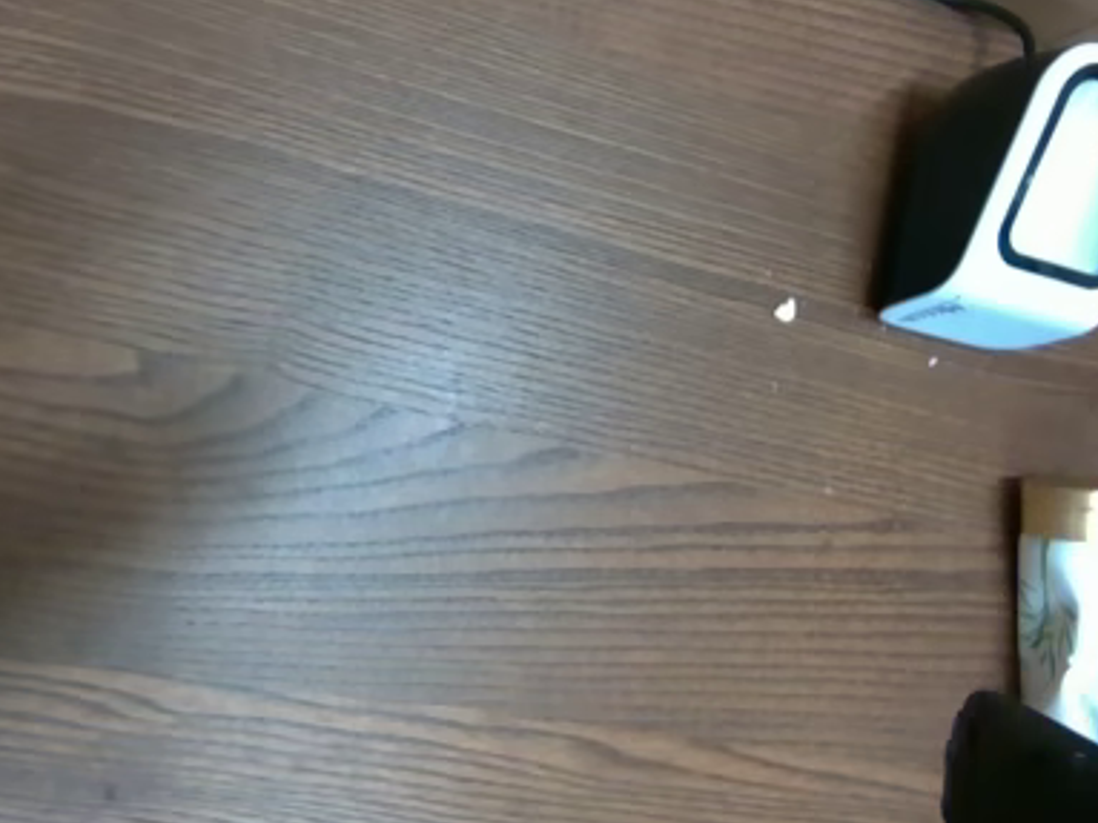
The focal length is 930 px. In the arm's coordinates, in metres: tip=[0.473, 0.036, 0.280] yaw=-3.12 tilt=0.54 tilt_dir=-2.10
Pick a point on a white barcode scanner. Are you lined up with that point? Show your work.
White barcode scanner: at (1056, 144)
Spot straight below the gripper: (231, 495)
Offset right in the image ≈ 0.323 m
Offset up in the image ≈ 0.146 m
Image right, in the arm's axes = (cos(yaw), sin(yaw)) = (cos(-3.12), sin(-3.12)) = (-1.000, -0.022)
Image up, in the arm's axes = (-sin(yaw), cos(yaw)) = (0.022, -1.000)
Move = offset right × image right + offset up × image up = 0.323 × (-1.000, -0.022) + 0.146 × (0.022, -1.000) = (-0.320, -0.153) m
New position = tip + move = (0.473, 0.036) + (-0.320, -0.153) = (0.153, -0.117) m
Distance to move = √((-0.320)² + (-0.153)²) = 0.355 m
Lined up (within 0.02 m)? 0.355 ≥ 0.02, so no
